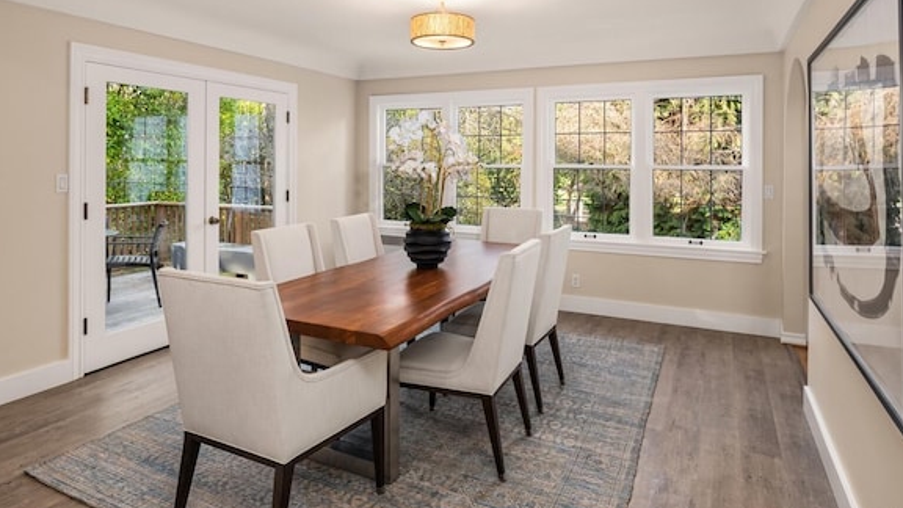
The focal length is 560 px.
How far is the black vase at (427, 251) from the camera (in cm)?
321.7
